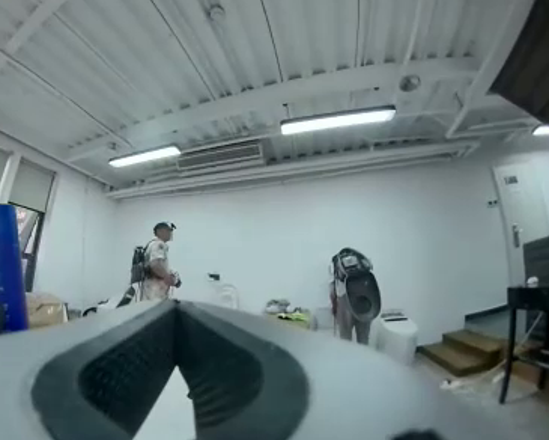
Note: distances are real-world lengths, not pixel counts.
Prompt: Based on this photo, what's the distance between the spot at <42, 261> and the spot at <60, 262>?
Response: 0.31 metres

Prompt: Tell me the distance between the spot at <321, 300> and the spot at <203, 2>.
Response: 3.30 metres

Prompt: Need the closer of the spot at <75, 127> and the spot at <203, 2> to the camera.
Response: The spot at <203, 2>

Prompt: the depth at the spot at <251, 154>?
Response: 2.77 metres

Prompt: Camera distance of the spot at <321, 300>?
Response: 3.05 metres

